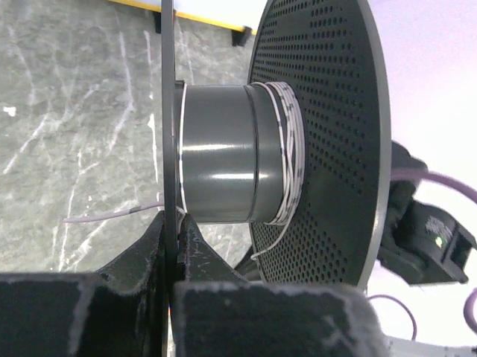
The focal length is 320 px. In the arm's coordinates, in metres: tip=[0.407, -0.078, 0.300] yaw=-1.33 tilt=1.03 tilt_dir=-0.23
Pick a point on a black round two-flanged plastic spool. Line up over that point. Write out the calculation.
Black round two-flanged plastic spool: pixel (318, 53)
Going straight down, the gripper lands at: (39, 190)
Gap right in the image ~ 0.048 m
Gap up in the image ~ 0.075 m
Image right, in the arm's axes = (cos(yaw), sin(yaw)) = (cos(-1.33), sin(-1.33)) = (0.238, -0.971)
Image up, in the arm's axes = (-sin(yaw), cos(yaw)) = (0.971, 0.238)
Move = gap right * image right + gap up * image up = 0.048 * (0.238, -0.971) + 0.075 * (0.971, 0.238) = (0.084, -0.029) m
Goal = tip + move = (0.407, -0.078) + (0.084, -0.029) = (0.491, -0.107) m
Length of the move = sqrt(0.084**2 + (-0.029)**2) = 0.089 m
Already lined up (within 0.02 m)? 0.089 >= 0.02, so no
